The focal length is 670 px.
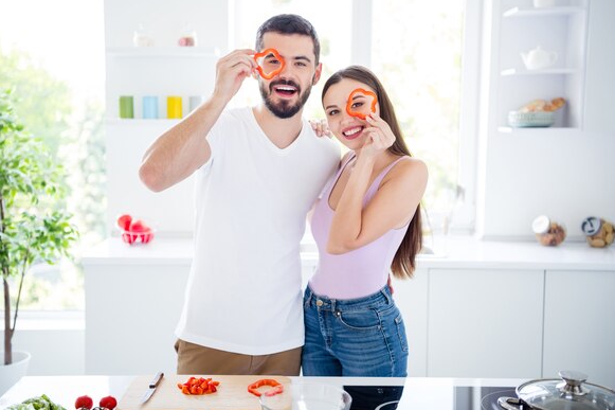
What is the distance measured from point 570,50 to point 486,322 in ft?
4.84

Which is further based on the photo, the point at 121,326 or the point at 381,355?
the point at 121,326

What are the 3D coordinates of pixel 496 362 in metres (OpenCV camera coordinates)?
(0.83, 0.69, 2.96)

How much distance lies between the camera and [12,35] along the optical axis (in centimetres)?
366

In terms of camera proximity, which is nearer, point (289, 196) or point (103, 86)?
point (289, 196)

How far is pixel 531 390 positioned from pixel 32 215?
2.54 meters

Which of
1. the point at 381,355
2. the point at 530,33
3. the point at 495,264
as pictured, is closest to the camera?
the point at 381,355

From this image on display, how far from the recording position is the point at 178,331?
195cm

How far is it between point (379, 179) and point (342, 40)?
188cm

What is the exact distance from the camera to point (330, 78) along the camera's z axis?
6.43 ft

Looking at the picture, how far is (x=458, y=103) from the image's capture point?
3688 mm

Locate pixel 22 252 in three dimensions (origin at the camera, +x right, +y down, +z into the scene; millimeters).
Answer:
(-1326, 222, 3130)

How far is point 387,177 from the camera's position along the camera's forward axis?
1.91m

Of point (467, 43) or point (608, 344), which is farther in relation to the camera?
point (467, 43)

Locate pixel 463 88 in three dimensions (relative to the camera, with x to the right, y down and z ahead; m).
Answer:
(0.85, -0.63, 3.64)

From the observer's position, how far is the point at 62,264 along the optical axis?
379 cm

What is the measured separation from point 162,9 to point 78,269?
60.0 inches

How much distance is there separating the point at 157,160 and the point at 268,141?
1.11 ft

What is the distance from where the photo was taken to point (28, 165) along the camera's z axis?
126 inches

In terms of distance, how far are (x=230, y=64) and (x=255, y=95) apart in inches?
74.1

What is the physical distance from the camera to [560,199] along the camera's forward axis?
11.6 feet

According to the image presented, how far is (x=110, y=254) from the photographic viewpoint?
2.94 m

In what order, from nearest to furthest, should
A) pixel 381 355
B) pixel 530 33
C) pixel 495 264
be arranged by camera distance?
pixel 381 355
pixel 495 264
pixel 530 33
